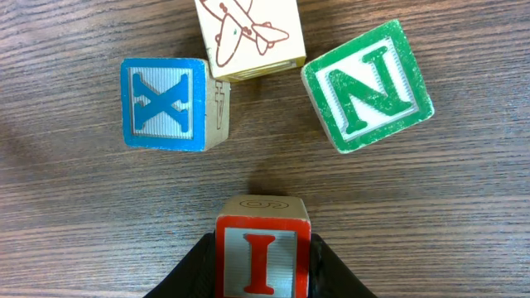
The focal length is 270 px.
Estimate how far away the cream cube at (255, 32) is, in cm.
8.1
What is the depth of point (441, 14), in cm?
9.7
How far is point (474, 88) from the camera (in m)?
0.10
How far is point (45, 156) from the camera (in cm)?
13.3
